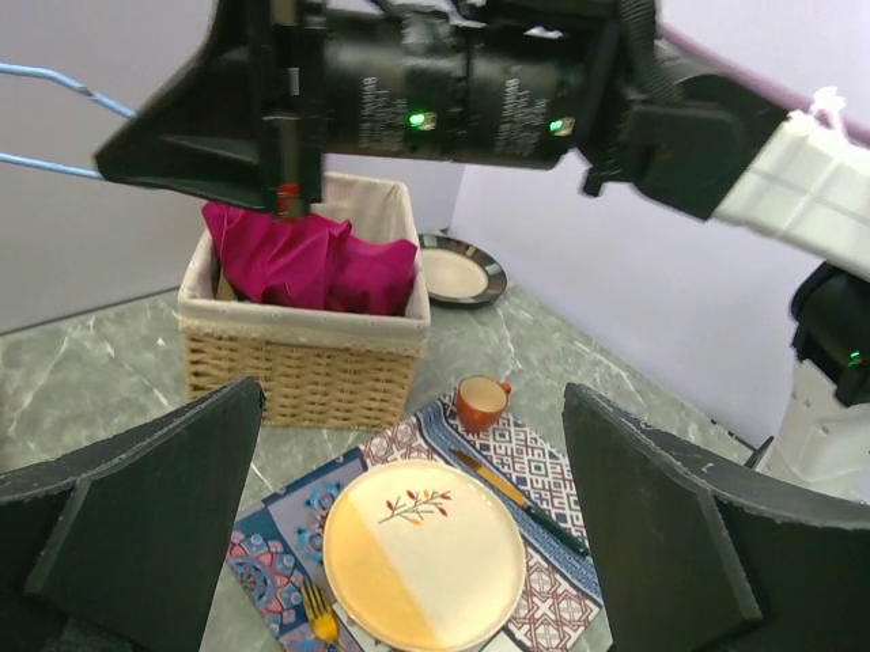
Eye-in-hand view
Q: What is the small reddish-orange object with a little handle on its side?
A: It is a cup.
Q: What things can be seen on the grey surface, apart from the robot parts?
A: There is a wicker basket holding magenta cloth, two plates, an orange cup, a knife, a fork and a patterned placemat.
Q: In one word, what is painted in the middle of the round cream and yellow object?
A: Branch
Q: Tell me the gap between the fingertips and the wicker basket at pixel (299, 361). [centimeters] Format: JSON
A: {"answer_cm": 44.7}
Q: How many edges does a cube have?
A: Twelve edges
Q: Tell me whether the jaws would still fall short of the point at pixel (307, 260) once pushed 20cm along their axis. Format: JSON
A: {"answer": true}
